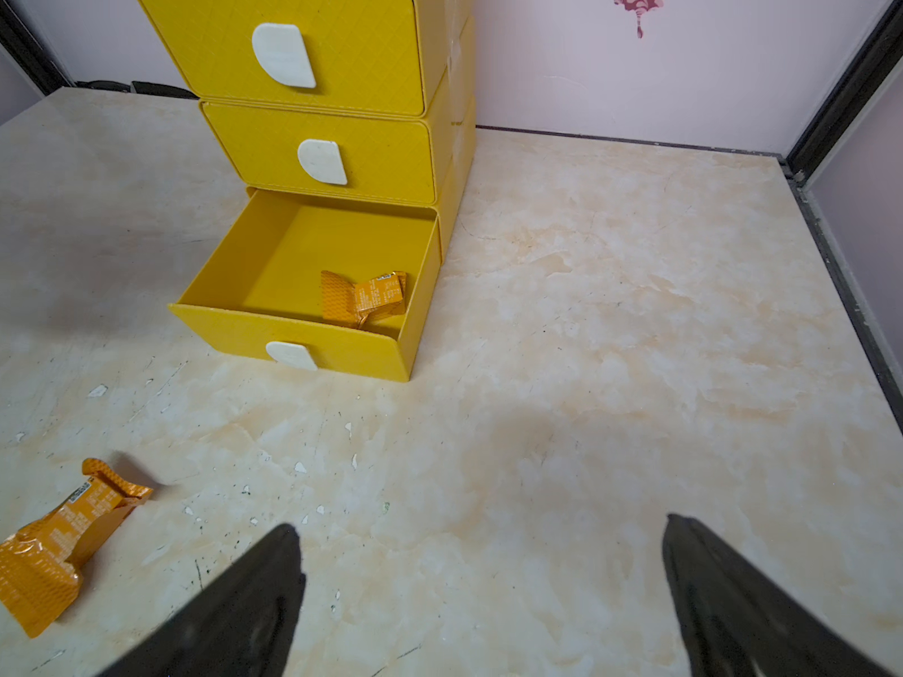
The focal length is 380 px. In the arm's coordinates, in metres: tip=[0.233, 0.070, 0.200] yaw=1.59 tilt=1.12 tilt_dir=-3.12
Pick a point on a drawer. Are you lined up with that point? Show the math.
Drawer: at (368, 50)
Going straight down, the gripper lands at: (489, 601)
Error right in the picture: about -0.076 m
Error up in the picture: about 0.260 m
Picture right, in the arm's axes = (cos(yaw), sin(yaw)) = (cos(1.59), sin(1.59)) = (-0.019, 1.000)
Picture up, in the arm's axes = (-sin(yaw), cos(yaw)) = (-1.000, -0.019)
Move = error right * picture right + error up * picture up = -0.076 * (-0.019, 1.000) + 0.260 * (-1.000, -0.019) = (-0.259, -0.081) m
New position = tip + move = (0.233, 0.070) + (-0.259, -0.081) = (-0.026, -0.011) m
Length of the move = sqrt((-0.259)^2 + (-0.081)^2) = 0.271 m
Lined up (within 0.02 m)? 0.271 >= 0.02, so no
